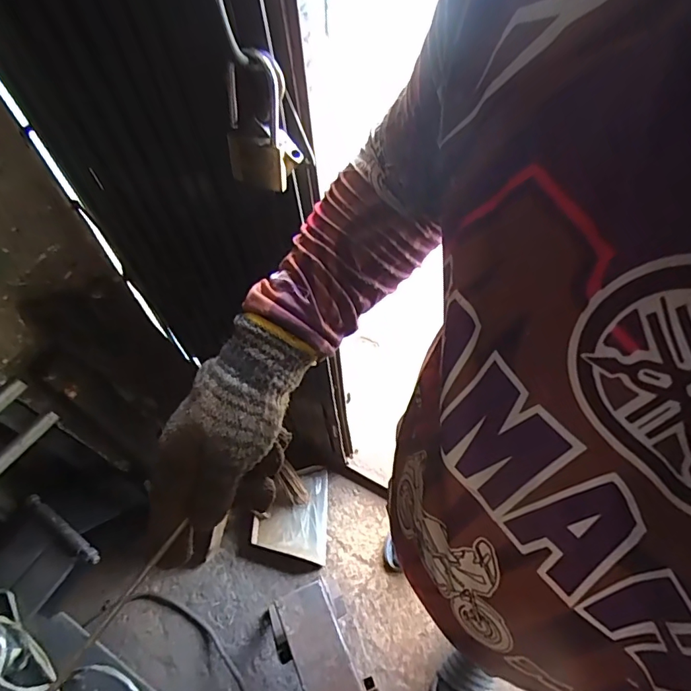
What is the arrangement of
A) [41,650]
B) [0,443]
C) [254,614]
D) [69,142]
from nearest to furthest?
[69,142] < [41,650] < [0,443] < [254,614]

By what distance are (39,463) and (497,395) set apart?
3.929ft

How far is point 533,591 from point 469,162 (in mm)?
231

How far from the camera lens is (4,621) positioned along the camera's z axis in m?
0.807

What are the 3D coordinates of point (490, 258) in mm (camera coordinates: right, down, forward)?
(70, -42, 231)

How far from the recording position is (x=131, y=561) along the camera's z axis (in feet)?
4.093

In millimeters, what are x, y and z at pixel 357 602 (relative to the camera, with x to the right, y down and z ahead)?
(28, 620, 1157)

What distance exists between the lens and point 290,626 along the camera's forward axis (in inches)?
35.32

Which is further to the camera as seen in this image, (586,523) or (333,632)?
(333,632)

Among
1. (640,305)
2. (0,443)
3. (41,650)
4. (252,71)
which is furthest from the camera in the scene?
(0,443)

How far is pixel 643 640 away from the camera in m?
0.232

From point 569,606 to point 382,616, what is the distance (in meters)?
1.028

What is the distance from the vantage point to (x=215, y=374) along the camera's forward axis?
1.129 feet

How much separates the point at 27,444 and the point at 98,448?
0.404m

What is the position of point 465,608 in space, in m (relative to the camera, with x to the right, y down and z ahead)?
(0.074, 0.162, 0.295)

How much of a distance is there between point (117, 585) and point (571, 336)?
53.27 inches

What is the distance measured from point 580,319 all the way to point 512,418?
69mm

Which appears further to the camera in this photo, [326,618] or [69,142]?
[326,618]

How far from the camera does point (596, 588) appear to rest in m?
0.239

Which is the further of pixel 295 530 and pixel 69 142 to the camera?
pixel 295 530

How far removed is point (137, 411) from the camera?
1.016 m

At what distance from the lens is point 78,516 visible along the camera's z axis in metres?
1.082

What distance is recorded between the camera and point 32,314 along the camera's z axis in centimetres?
85.8
